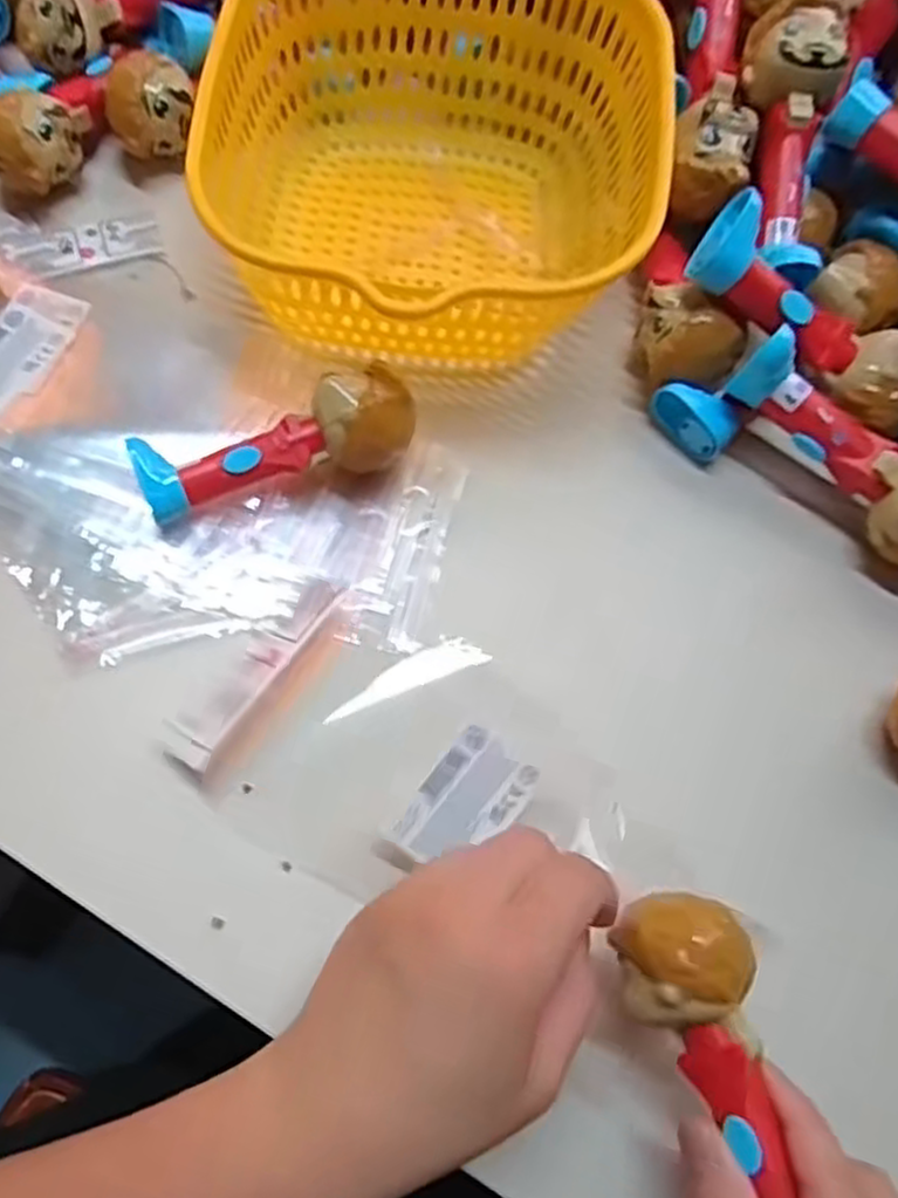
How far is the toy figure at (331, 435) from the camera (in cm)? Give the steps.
Endpoints: (135, 479), (415, 410)
True span ≈ 12.6 cm
Apparent span = sqrt((415 - 135)^2 + (479 - 410)^2) = 288 px
Focal length ≈ 870 px
Distance from the camera = focal length * true span / apparent span = 870 * 12.6 / 288 = 38.1 cm
